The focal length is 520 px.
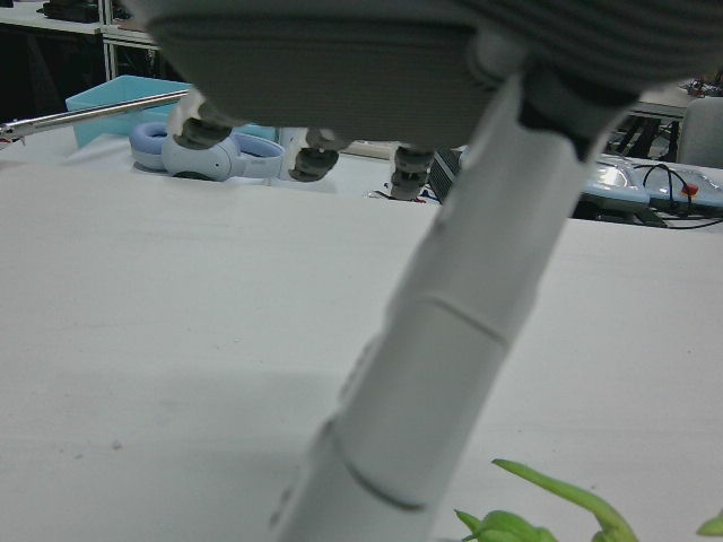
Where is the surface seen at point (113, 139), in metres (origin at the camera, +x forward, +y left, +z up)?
(0.685, 0.328, 0.170)

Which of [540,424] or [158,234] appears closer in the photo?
[540,424]

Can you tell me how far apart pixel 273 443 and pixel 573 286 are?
341 millimetres

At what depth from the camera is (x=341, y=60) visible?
0.301 feet

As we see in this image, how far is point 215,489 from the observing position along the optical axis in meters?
0.26

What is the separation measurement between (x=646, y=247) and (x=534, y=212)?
622 millimetres

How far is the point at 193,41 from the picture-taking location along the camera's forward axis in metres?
0.09

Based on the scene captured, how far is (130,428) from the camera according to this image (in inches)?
11.24

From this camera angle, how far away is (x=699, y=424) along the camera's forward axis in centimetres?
35.5

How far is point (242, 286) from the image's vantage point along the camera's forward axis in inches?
16.55

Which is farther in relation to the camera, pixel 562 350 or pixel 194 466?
pixel 562 350

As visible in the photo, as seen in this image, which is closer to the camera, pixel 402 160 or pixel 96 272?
pixel 402 160

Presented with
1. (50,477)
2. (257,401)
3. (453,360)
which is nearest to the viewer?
(453,360)

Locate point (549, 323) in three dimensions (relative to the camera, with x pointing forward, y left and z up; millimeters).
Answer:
(439, -157, -46)

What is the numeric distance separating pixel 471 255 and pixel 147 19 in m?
0.07

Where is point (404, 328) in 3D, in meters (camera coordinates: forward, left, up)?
(0.076, -0.006, -0.009)

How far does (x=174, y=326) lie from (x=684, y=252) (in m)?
0.57

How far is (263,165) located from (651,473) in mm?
505

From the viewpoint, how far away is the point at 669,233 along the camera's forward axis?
0.67m

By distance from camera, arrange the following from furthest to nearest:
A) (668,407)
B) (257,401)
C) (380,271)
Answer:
(380,271), (668,407), (257,401)

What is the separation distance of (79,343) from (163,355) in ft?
0.18

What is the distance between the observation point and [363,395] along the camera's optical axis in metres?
0.08

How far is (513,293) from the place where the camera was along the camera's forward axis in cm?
7.5
